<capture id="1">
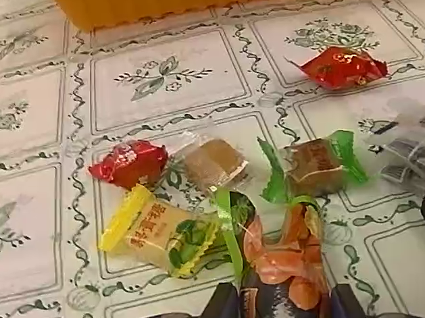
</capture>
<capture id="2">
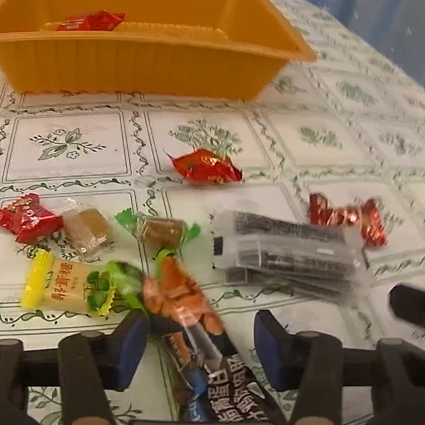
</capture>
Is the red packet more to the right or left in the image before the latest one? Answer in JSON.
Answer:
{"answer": "right"}
